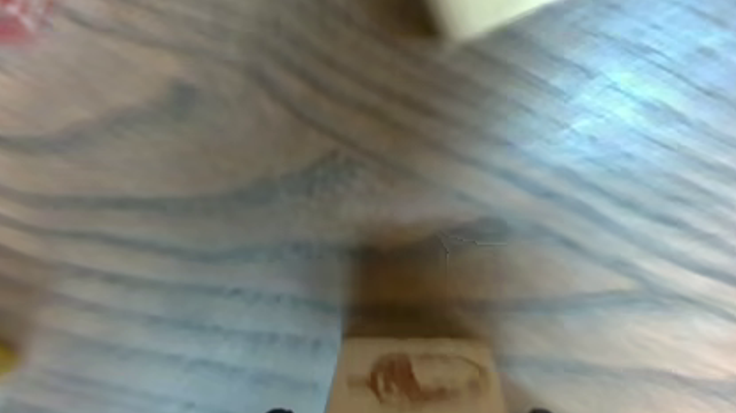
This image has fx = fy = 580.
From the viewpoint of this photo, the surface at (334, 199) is 0.110 metres away.
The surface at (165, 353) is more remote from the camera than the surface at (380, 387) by 0.026 metres.
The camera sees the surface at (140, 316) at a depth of 0.120 metres.
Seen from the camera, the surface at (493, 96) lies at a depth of 0.102 metres.
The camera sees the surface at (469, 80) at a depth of 0.102 metres.
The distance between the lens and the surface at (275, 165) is 0.109 metres.
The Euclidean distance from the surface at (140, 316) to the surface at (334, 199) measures 0.048 metres.
